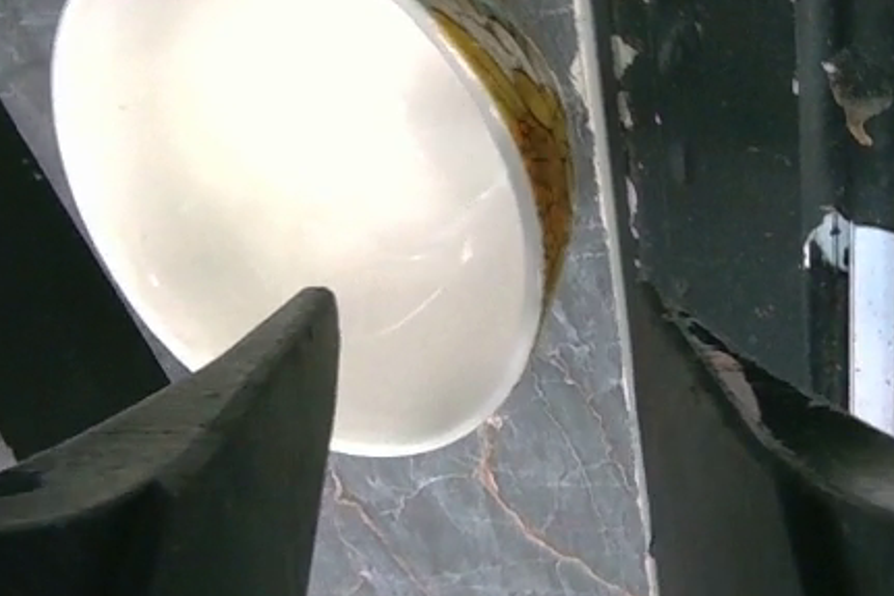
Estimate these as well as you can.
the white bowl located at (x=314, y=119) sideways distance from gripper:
41 millimeters to the left
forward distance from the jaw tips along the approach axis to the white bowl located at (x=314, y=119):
69 millimeters
